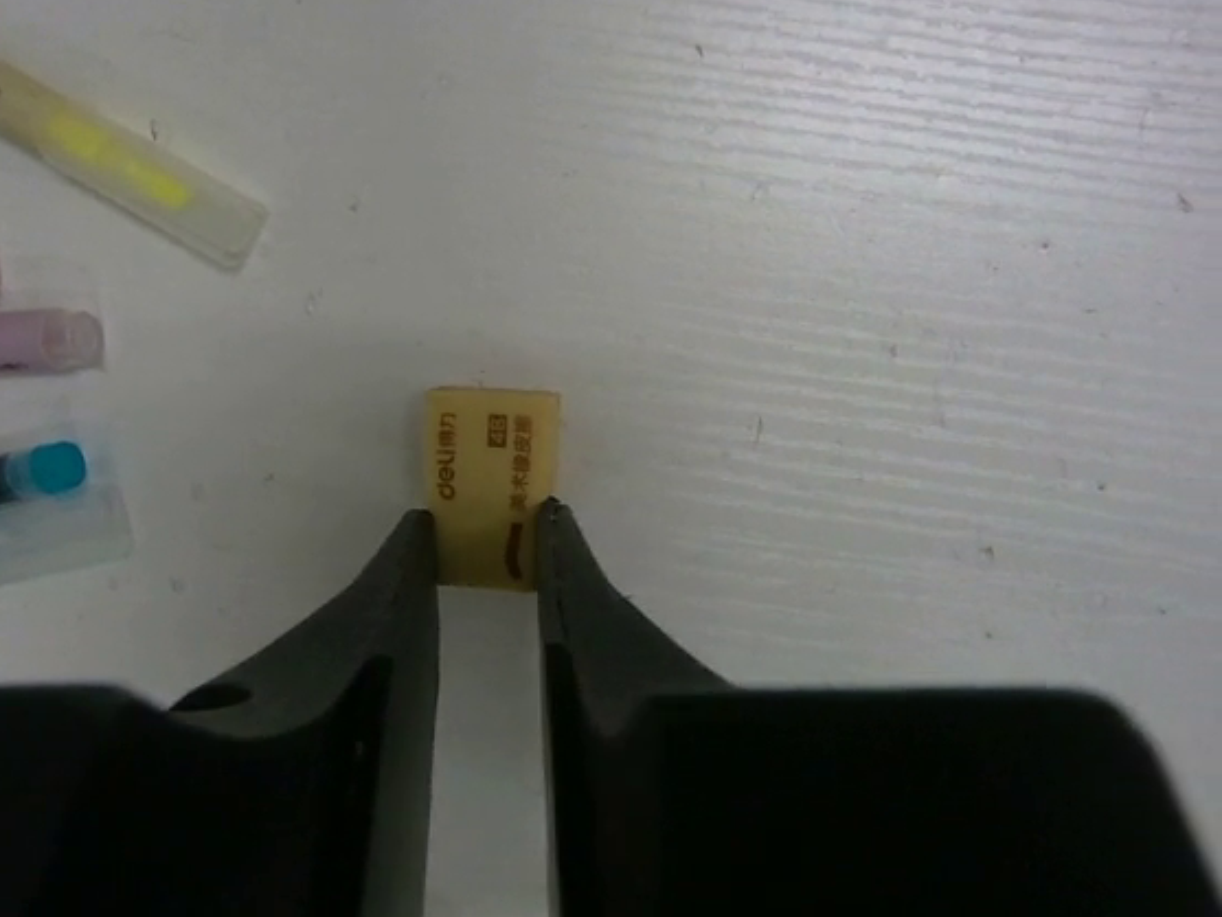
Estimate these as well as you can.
width (the small tan rectangular block) ... 21 millimeters.
the yellow highlighter at (97, 154)–the small tan rectangular block at (492, 439) distance ... 85 millimeters.
the small tan rectangular block estimated length ... 34 millimeters.
